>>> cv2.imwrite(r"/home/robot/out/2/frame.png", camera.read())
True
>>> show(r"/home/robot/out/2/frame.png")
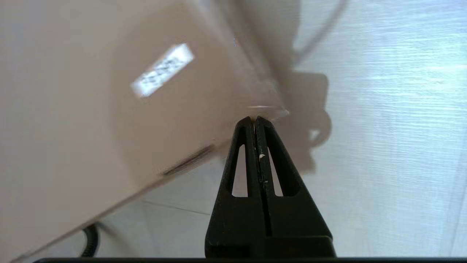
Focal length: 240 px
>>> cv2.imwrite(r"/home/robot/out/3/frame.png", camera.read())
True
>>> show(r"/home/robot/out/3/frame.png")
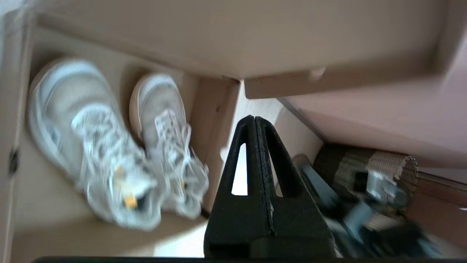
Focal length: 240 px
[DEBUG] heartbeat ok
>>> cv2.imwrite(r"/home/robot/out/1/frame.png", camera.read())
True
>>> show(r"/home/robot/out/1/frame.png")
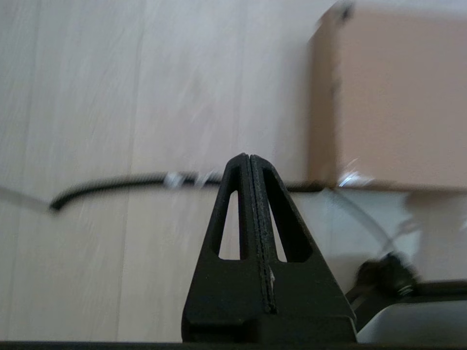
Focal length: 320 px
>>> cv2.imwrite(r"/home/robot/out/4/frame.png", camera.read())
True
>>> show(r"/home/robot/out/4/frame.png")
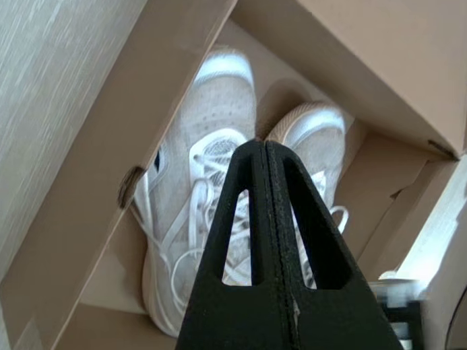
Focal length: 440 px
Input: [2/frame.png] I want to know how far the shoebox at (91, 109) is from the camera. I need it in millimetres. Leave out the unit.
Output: 267
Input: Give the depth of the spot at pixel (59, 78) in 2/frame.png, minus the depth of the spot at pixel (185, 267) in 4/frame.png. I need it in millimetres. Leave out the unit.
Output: -114
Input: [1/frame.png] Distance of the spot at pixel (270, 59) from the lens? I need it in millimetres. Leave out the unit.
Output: 611
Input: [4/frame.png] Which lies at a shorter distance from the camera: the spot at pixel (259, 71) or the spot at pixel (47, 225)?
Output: spot at pixel (47, 225)
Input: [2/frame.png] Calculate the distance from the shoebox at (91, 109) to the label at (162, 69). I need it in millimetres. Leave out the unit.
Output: 115
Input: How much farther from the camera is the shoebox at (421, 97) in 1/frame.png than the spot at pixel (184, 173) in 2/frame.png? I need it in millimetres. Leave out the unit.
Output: 250
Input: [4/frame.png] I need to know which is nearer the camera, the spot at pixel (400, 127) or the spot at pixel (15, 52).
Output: spot at pixel (15, 52)
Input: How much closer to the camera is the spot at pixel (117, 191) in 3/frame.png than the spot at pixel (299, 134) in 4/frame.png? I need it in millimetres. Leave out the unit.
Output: 54
